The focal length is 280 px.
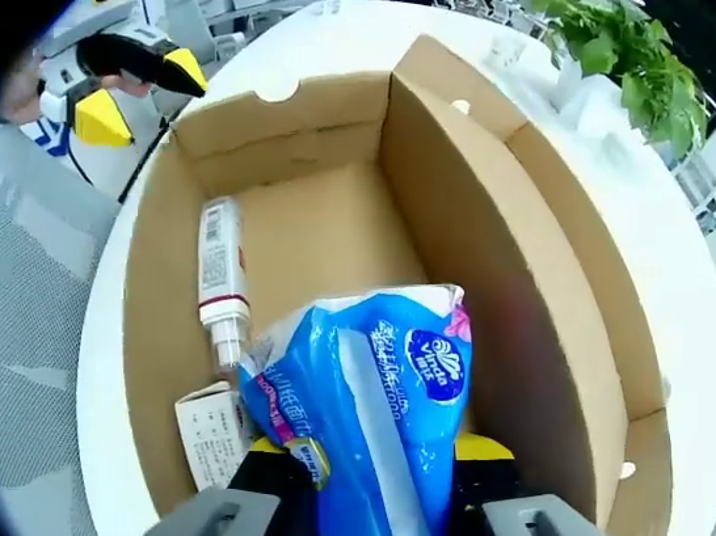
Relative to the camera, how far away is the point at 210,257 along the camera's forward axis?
0.503 ft

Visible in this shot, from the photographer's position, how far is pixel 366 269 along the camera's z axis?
0.18 metres

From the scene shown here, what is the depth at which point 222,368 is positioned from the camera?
0.14 m

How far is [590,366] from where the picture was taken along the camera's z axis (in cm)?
8.6

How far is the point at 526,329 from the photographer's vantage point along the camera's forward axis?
0.308 ft

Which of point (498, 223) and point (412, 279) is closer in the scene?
point (498, 223)

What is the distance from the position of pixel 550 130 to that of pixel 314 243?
1.267 feet

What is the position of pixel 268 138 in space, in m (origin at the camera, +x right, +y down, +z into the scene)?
(-0.064, -0.093, 0.174)

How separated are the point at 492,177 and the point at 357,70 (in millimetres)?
114

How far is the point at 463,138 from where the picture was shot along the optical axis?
0.14 metres

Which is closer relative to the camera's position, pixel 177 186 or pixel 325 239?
pixel 177 186

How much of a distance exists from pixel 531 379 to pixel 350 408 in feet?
0.26

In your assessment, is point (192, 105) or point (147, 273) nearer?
point (147, 273)

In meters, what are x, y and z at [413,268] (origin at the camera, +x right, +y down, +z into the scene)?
(0.037, 0.000, 0.184)

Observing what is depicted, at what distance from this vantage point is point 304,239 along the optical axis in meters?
0.19

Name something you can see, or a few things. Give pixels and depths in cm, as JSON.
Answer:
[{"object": "white bottle", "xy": [219, 283], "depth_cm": 14.6}, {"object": "blue tissue pack", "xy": [369, 423], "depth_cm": 6.3}, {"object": "small carton", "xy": [215, 439], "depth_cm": 8.0}, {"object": "open cardboard shoe box", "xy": [179, 358], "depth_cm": 10.8}]

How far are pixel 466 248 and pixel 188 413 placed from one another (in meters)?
0.15

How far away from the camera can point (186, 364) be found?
0.370 ft
